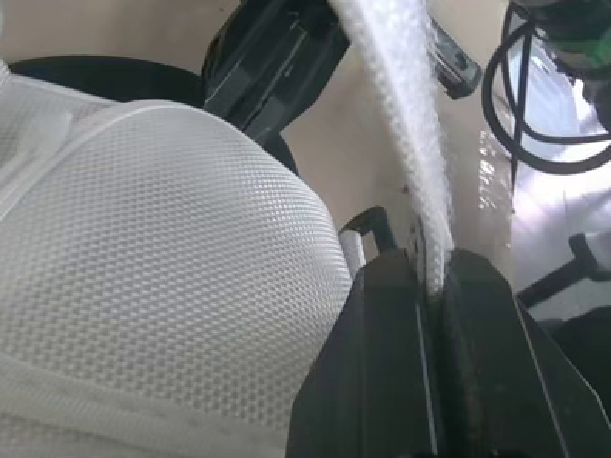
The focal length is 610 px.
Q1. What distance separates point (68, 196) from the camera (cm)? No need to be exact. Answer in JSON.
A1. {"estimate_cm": 11}

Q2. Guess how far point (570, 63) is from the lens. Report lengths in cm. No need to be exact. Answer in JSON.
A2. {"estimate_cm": 31}

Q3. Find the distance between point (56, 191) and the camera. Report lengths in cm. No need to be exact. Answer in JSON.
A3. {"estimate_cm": 11}

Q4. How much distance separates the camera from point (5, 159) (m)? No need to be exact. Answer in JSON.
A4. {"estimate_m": 0.11}

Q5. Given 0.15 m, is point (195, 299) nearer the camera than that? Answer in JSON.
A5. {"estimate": true}

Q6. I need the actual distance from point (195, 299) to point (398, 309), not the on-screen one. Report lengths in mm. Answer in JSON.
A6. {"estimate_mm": 40}

